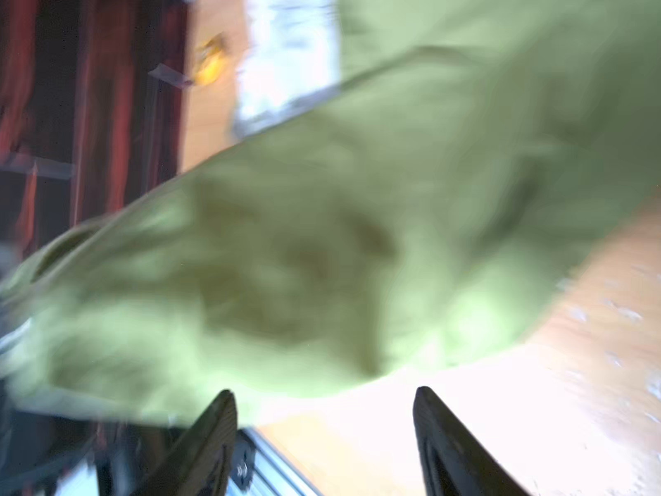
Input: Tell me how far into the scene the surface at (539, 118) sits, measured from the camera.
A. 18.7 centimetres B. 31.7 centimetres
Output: A.
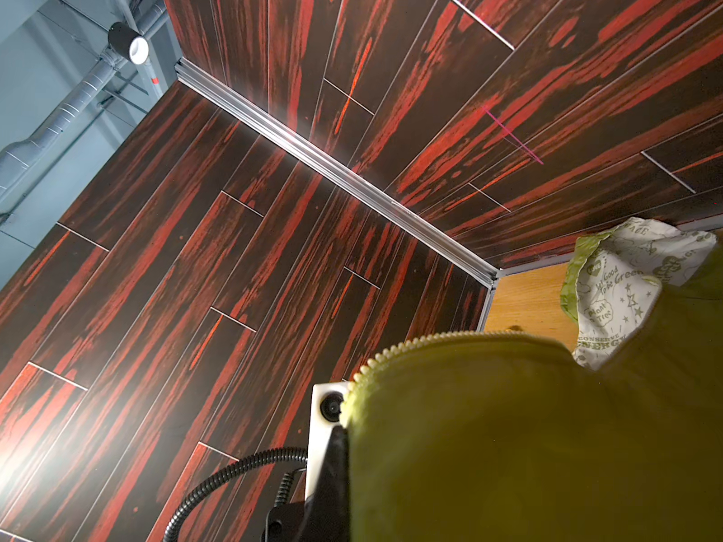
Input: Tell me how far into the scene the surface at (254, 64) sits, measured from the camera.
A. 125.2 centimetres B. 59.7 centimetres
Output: B.
